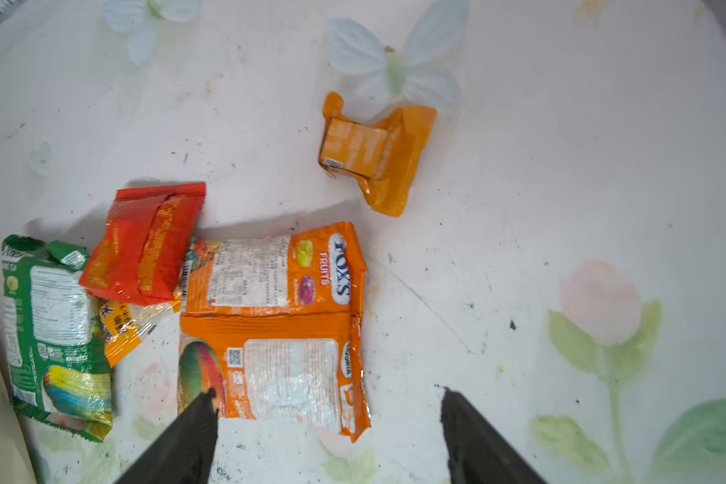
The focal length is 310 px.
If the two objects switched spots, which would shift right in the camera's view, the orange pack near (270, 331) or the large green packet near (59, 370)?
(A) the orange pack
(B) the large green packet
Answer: B
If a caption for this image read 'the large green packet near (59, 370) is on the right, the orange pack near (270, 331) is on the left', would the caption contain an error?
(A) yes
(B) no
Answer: A
